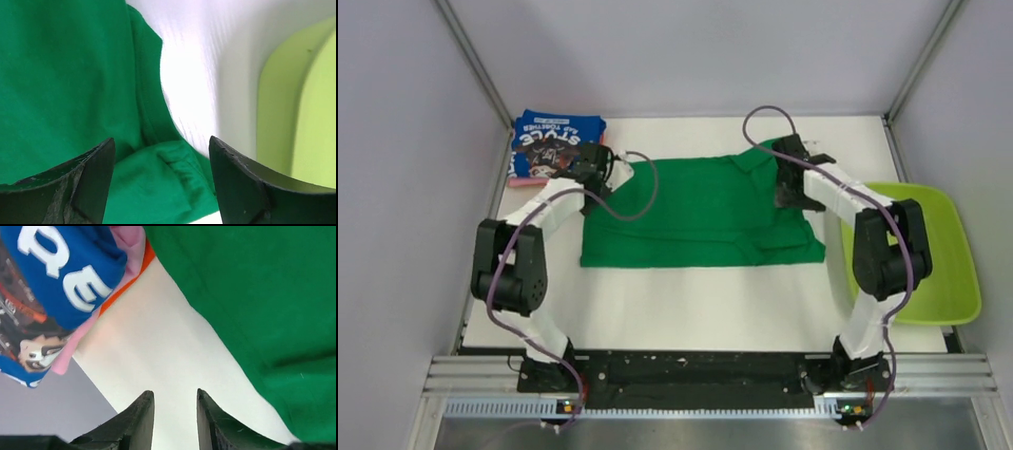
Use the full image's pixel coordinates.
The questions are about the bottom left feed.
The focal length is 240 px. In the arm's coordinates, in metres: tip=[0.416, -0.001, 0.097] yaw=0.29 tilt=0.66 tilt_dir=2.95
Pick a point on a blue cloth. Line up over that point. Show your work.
Blue cloth: at (66, 274)
Where the gripper would land: (224, 348)
Offset right in the image ≈ -0.066 m
Offset up in the image ≈ 0.068 m
Image right, in the arm's axes = (cos(yaw), sin(yaw)) = (cos(0.29), sin(0.29)) = (0.958, 0.286)
Image up, in the arm's axes = (-sin(yaw), cos(yaw)) = (-0.286, 0.958)
Move = offset right × image right + offset up × image up = -0.066 × (0.958, 0.286) + 0.068 × (-0.286, 0.958) = (-0.083, 0.046) m
Goal = tip + move = (0.416, -0.001) + (-0.083, 0.046) = (0.333, 0.045) m
Length of the move = √((-0.083)² + 0.046²) = 0.095 m
Already lined up (within 0.02 m)? 0.095 ≥ 0.02, so no
